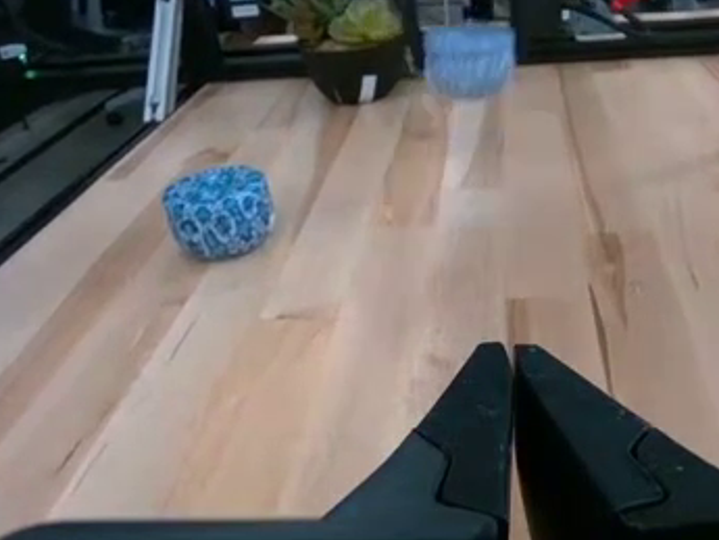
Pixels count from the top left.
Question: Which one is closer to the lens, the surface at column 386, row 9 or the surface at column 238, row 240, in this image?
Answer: the surface at column 238, row 240

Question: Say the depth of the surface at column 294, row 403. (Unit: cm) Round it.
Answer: 31cm

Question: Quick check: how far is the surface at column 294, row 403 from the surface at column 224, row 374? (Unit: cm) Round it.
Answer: 4cm

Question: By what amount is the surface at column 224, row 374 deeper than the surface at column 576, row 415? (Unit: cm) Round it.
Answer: 26cm

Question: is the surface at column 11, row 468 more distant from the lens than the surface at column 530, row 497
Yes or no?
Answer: yes

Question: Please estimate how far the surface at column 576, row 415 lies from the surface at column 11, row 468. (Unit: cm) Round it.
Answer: 29cm

